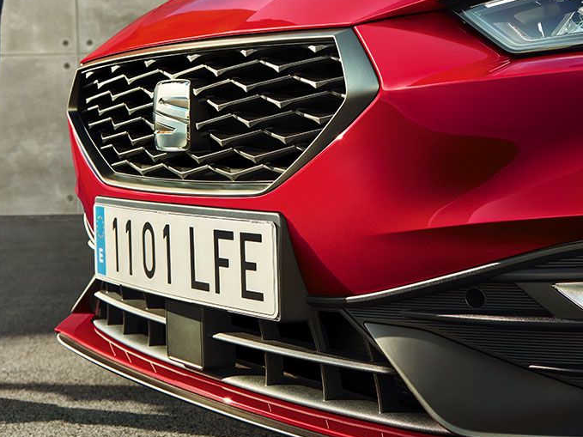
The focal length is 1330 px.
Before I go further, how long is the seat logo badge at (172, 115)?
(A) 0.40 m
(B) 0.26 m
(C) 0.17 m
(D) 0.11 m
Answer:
(D) 0.11 m
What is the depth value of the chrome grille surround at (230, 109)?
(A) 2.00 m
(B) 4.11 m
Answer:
(A) 2.00 m
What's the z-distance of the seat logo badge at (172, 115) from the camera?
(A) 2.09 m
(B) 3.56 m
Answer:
(A) 2.09 m
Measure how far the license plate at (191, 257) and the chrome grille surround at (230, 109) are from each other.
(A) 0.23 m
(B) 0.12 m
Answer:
(A) 0.23 m
